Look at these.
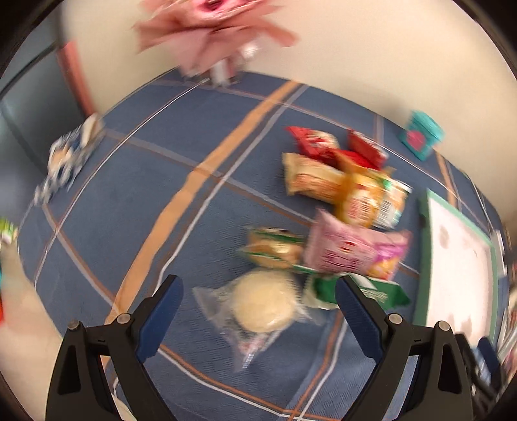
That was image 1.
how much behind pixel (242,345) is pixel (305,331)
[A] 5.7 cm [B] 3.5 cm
[B]
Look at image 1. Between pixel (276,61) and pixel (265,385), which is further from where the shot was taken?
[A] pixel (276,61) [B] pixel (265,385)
[A]
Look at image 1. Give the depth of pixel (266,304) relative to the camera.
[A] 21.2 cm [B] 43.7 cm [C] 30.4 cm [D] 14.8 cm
[D]
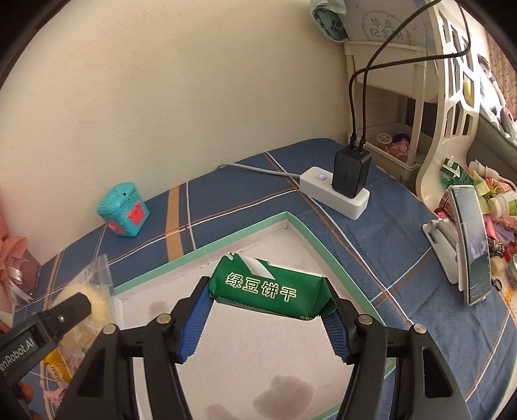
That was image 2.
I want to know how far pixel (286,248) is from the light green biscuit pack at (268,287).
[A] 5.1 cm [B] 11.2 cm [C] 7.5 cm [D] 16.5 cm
[D]
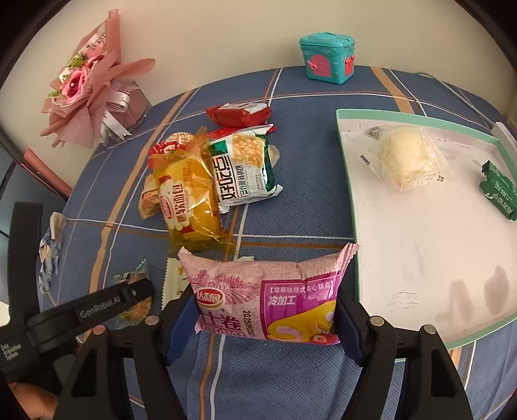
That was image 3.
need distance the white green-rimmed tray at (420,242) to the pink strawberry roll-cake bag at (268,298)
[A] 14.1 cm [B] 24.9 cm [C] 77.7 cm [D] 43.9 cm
[A]
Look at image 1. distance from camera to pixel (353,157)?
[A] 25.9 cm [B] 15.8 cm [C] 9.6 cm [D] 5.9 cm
[A]
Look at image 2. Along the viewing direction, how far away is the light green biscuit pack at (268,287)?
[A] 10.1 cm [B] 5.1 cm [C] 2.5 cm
[A]
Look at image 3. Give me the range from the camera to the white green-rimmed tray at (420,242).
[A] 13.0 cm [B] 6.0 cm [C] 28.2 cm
[A]
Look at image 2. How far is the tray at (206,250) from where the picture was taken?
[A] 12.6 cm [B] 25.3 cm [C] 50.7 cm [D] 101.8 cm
[B]
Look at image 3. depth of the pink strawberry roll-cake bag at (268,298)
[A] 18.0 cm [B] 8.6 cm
[B]
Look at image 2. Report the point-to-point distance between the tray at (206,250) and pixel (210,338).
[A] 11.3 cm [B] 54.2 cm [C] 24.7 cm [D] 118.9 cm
[A]
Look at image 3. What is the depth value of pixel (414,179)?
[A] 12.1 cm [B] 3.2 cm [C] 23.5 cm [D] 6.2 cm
[A]
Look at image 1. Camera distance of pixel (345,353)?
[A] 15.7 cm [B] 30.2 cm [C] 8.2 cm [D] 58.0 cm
[A]
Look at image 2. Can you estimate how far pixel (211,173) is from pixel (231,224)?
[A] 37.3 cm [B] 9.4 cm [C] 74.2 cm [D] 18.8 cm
[D]
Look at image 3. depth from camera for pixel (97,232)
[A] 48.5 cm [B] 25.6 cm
[B]
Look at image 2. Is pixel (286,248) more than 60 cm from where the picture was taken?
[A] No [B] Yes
[A]
